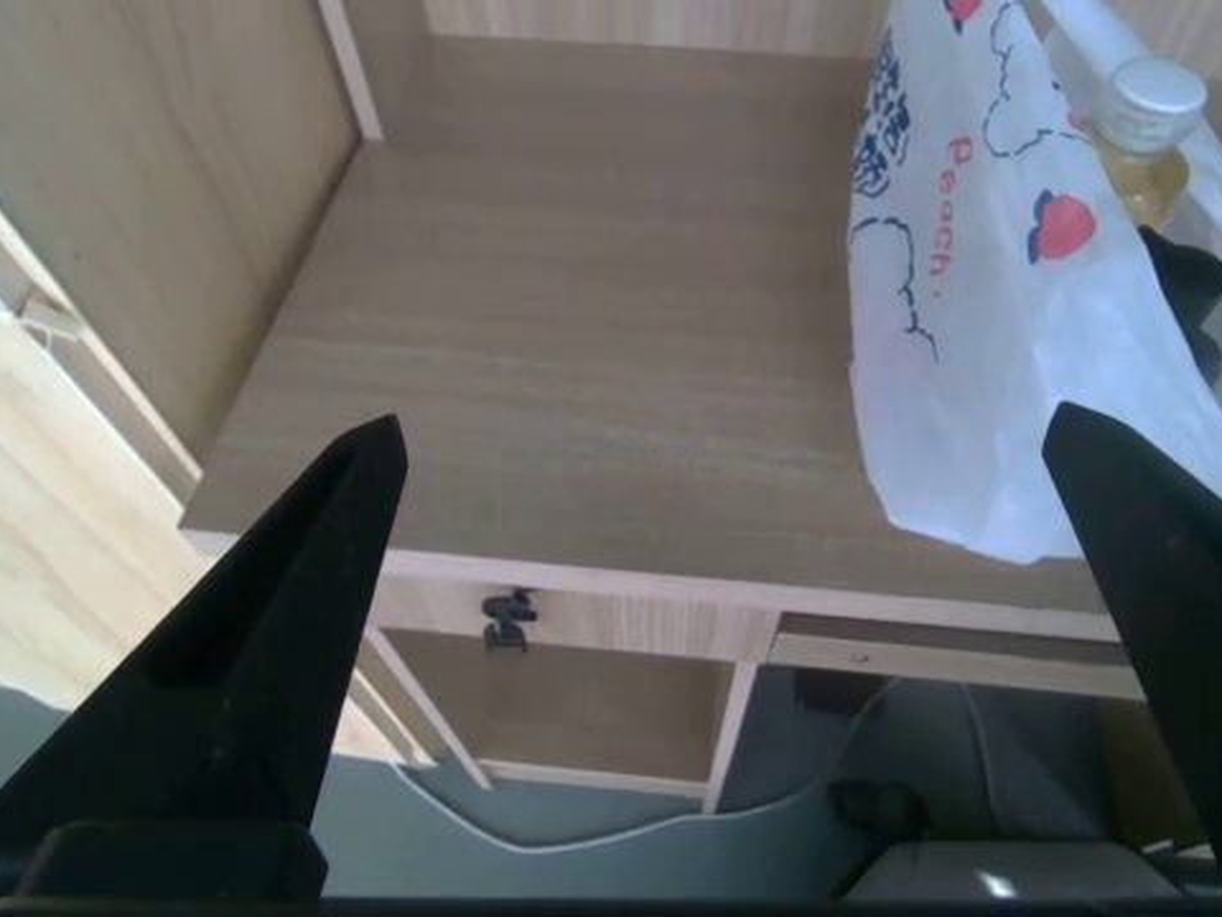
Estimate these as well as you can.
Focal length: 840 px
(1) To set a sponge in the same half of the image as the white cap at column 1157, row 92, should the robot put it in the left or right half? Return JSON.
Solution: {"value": "right"}
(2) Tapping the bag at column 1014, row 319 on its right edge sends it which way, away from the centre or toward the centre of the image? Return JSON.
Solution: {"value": "toward the centre"}
